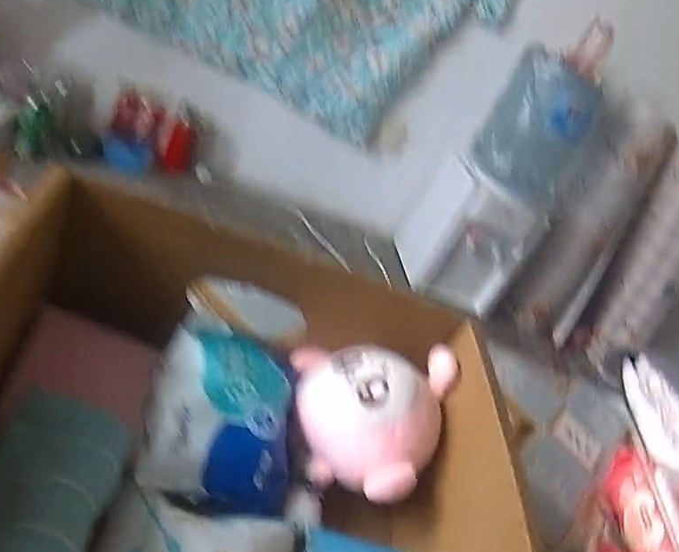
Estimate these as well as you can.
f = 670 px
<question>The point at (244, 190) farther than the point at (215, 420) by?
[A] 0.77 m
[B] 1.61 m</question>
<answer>[B]</answer>
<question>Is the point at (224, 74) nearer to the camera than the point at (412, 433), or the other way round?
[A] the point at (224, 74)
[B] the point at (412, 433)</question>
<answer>[B]</answer>
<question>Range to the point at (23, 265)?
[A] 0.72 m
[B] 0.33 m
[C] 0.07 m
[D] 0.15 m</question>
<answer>[B]</answer>
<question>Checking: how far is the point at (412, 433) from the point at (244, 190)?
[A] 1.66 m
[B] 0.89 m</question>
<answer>[A]</answer>
